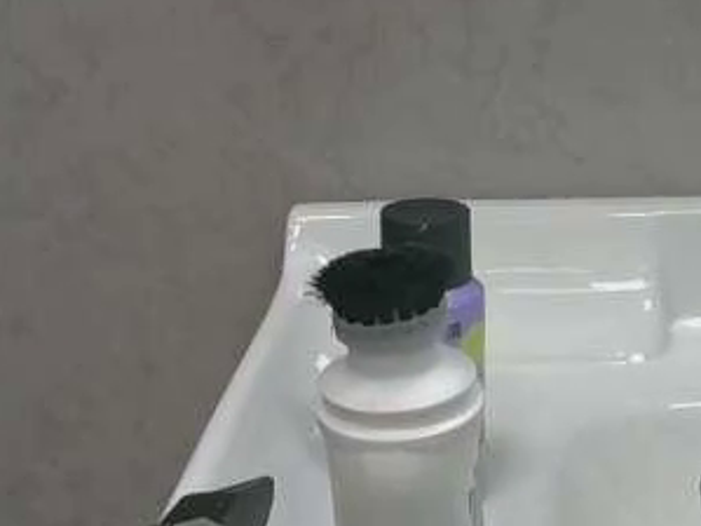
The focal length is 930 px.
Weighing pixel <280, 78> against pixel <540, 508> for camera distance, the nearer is pixel <540, 508>.
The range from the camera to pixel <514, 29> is 20 in.
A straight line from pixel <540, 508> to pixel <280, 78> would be 11 in long.
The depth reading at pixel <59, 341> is 24 in.
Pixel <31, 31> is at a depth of 21 in.
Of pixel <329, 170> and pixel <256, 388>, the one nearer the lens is pixel <256, 388>.
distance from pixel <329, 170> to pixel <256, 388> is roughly 8 in
